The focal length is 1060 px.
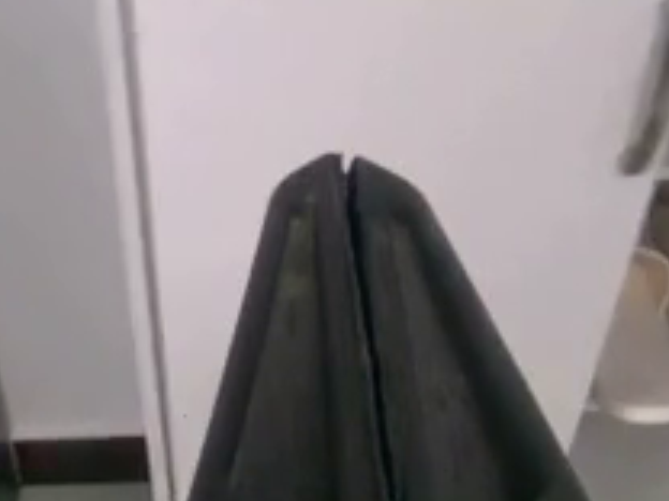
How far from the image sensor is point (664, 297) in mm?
789

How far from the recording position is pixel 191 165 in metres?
0.481

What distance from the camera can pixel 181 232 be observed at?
507 millimetres

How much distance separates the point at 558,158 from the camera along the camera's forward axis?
0.503 meters

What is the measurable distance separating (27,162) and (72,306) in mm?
162

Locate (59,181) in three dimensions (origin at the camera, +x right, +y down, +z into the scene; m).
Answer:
(-0.219, -0.055, 0.822)

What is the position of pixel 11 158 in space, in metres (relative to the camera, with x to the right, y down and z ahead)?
(-0.252, -0.072, 0.803)

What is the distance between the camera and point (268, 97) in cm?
46.1

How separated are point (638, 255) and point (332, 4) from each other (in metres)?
0.443

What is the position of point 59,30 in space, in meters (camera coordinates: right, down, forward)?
(-0.196, -0.157, 0.732)

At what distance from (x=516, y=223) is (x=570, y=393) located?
5.59 inches

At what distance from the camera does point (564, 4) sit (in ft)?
1.465

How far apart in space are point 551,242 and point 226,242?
16.4 centimetres

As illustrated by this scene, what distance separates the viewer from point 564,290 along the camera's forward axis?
563 millimetres

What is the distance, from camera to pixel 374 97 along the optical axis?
1.535 feet

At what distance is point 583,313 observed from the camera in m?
0.578

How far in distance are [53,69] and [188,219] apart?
1.015ft
